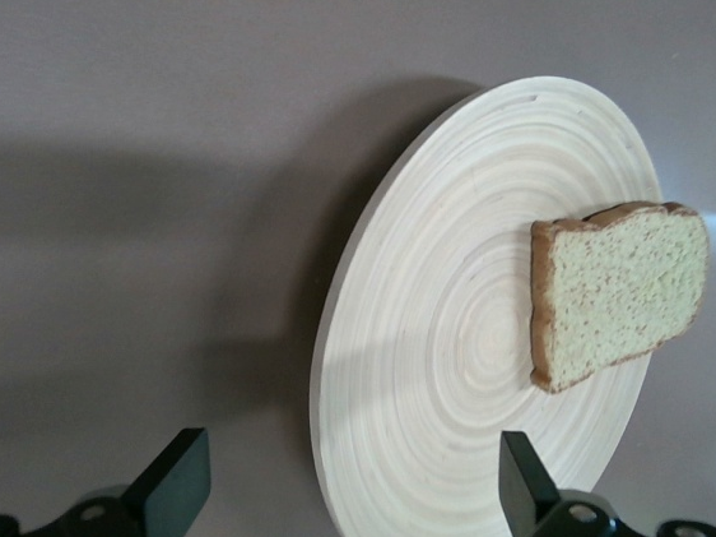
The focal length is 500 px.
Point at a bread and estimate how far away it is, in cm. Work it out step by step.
Position in the image: (617, 274)
Edge pixels: (619, 205), (619, 362)
Apparent span = 362 − 205 = 157 px
Real span ≈ 11.2 cm
Distance from the camera = focal length × real span / apparent span = 500 × 11.2 / 157 = 35.7 cm
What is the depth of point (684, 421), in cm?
58.8
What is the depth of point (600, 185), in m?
0.33
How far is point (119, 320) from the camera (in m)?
0.19
